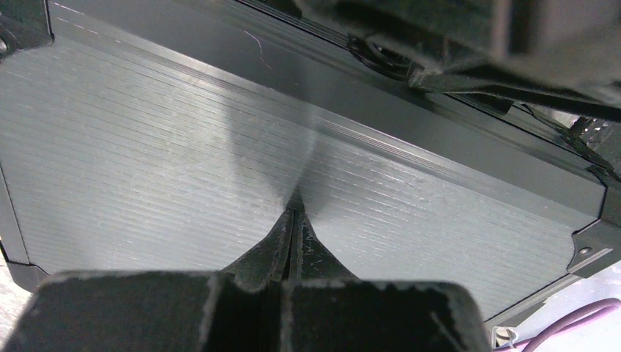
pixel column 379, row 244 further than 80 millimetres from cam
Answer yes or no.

Yes.

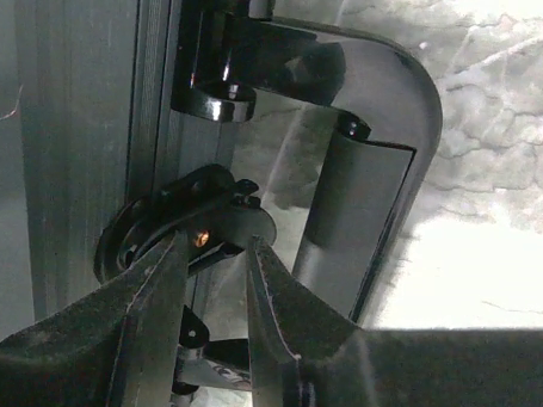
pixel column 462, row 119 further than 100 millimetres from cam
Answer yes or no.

Yes.

